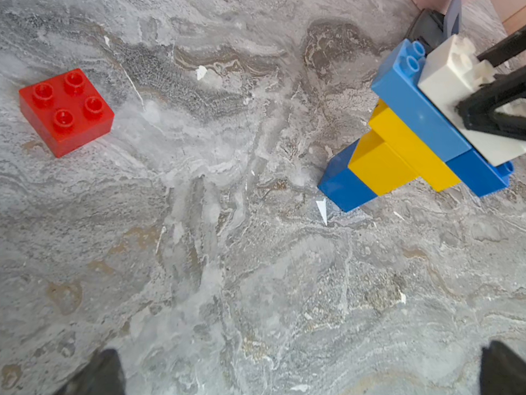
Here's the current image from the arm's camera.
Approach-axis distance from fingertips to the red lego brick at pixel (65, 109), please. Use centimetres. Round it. 11 cm
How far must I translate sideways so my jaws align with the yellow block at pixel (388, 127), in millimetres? 50 mm to the right
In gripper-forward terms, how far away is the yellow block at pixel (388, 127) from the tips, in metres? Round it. 0.13 m
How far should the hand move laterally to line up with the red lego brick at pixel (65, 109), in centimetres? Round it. 12 cm to the left
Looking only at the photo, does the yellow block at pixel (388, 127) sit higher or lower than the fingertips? higher
